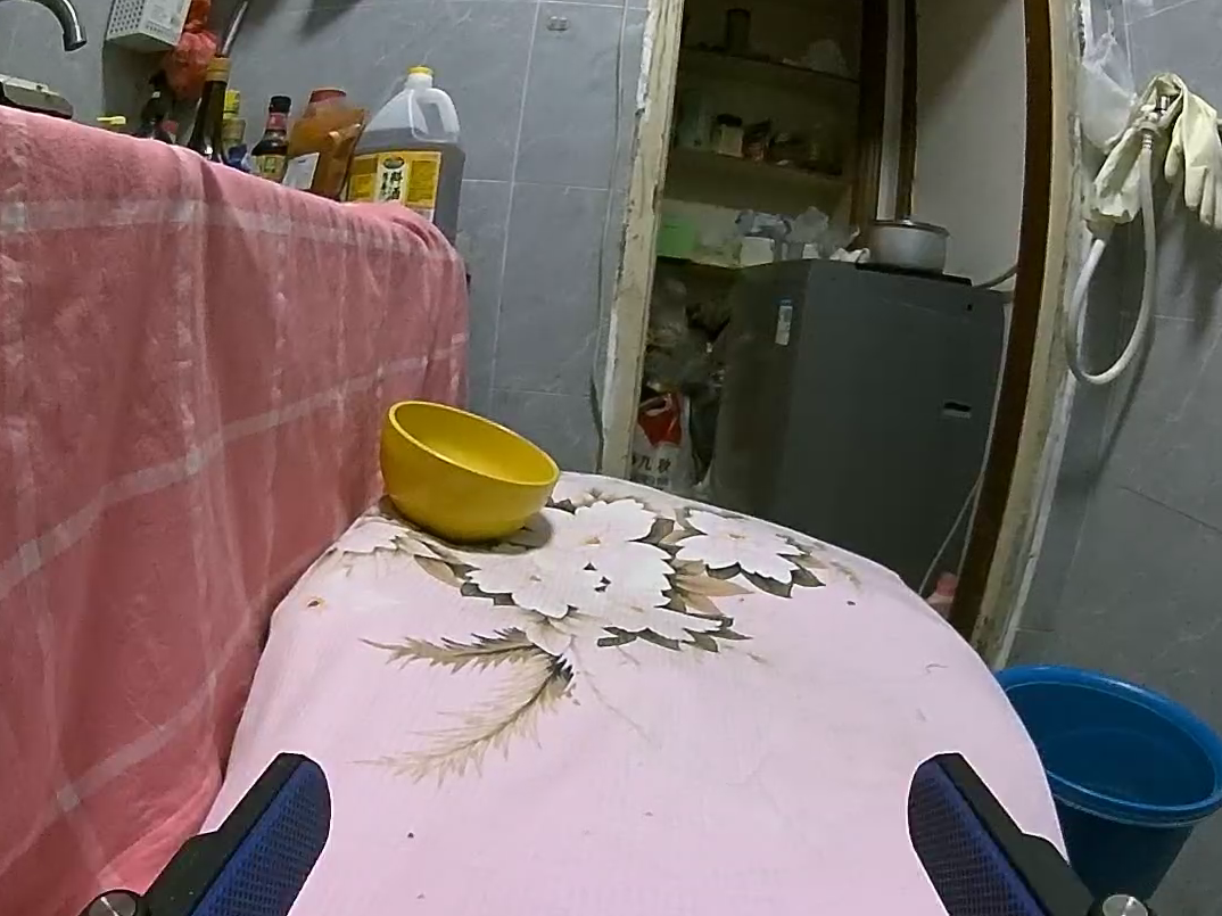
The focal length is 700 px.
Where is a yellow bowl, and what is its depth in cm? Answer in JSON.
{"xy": [459, 476], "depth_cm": 45.5}
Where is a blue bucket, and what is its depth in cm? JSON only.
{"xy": [1134, 768], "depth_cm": 54.5}
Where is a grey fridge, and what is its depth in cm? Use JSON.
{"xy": [864, 378], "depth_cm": 132.1}
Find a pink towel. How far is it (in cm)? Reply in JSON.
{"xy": [41, 393], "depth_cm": 15.9}
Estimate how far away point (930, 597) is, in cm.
143.8
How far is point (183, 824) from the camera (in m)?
0.255
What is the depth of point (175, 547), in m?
0.252
